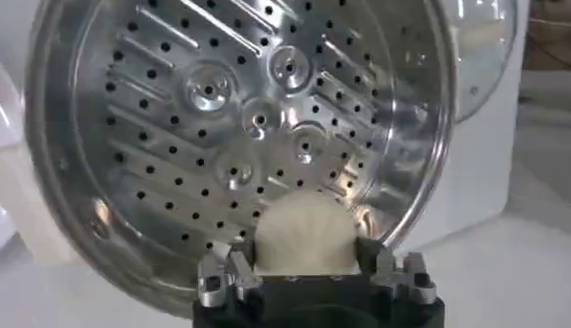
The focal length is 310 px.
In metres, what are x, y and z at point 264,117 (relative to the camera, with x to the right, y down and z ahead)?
(-0.018, -0.041, 0.279)

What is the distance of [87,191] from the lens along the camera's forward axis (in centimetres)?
22.6

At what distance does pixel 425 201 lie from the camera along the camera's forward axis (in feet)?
0.87

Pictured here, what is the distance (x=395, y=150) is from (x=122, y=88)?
24.5 centimetres

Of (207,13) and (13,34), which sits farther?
(13,34)

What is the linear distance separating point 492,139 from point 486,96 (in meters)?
0.09

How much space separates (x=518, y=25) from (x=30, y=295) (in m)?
0.87

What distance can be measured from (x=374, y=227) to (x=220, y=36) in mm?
209

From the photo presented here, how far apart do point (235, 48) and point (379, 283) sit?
20.8 centimetres

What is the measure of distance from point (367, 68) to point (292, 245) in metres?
0.20

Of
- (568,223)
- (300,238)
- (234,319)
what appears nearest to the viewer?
(234,319)

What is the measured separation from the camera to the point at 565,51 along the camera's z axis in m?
1.32

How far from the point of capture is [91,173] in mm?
235

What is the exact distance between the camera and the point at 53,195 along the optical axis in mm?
192

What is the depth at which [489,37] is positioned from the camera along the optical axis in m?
0.46

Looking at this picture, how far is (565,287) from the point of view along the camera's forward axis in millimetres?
466

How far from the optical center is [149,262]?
24.2 centimetres

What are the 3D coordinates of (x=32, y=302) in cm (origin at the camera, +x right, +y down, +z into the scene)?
(-31.0, 16.9, 38.2)

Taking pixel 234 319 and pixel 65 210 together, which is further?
pixel 65 210

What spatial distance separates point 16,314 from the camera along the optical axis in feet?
1.24

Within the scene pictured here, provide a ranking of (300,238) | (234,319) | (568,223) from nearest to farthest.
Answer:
(234,319) → (300,238) → (568,223)

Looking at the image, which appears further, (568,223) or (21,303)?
(568,223)

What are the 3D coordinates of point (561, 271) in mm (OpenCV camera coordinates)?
(455, 177, 496)
